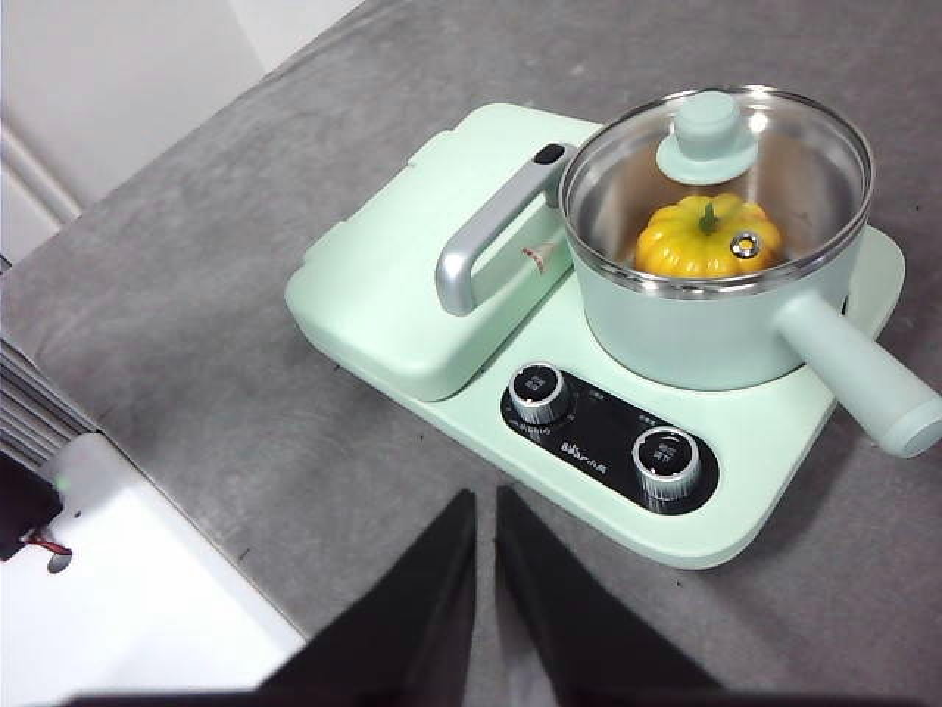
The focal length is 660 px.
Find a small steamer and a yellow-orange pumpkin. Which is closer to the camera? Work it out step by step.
Small steamer: at (707, 326), depth ≈ 33.4 cm
Yellow-orange pumpkin: at (705, 240), depth ≈ 38.0 cm
Compare the depths: 33.4 < 38.0
Answer: small steamer
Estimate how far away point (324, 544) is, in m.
0.445
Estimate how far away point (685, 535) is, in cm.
33.1
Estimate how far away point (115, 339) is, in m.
0.638
